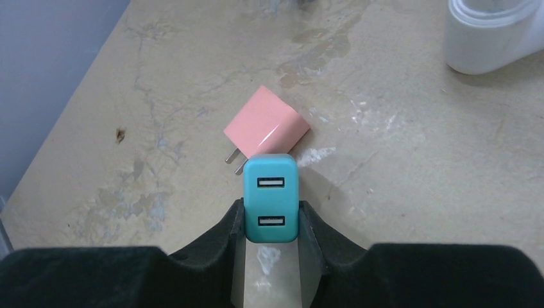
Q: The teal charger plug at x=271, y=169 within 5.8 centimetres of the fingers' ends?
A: Yes
